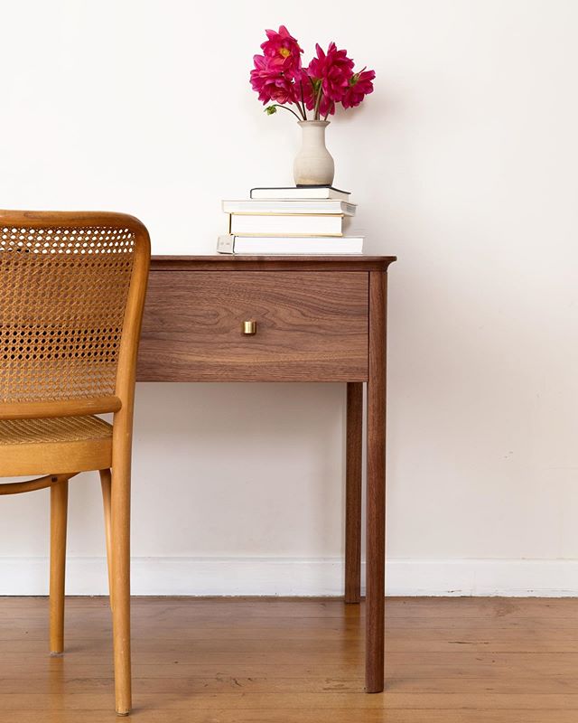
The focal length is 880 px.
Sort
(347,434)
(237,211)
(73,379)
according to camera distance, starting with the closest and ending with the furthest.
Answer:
(73,379)
(237,211)
(347,434)

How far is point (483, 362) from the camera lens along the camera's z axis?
7.12 ft

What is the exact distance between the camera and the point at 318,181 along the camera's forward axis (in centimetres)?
190

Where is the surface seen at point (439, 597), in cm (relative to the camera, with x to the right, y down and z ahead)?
(37, 58, 215)

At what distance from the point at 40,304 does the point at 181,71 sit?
0.95m

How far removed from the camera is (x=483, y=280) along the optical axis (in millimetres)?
2158

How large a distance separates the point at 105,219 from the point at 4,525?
3.56 feet

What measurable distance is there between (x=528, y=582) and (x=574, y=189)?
972 mm

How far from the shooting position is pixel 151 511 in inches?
85.6

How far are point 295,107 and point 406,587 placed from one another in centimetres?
120

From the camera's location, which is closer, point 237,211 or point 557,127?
point 237,211

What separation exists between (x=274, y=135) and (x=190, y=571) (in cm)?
108

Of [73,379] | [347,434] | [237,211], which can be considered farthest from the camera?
[347,434]

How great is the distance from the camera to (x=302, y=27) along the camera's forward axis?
6.89 ft

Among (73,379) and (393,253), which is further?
(393,253)

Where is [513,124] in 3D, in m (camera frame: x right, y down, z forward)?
(0.54, -0.57, 2.13)

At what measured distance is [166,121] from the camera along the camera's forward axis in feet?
6.95

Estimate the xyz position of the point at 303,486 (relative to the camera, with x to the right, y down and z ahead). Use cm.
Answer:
(4, 31, 218)

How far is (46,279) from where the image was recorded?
4.53 feet

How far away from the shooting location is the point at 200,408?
216cm

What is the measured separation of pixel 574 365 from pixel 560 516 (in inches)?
14.8

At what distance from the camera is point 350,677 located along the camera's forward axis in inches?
66.2
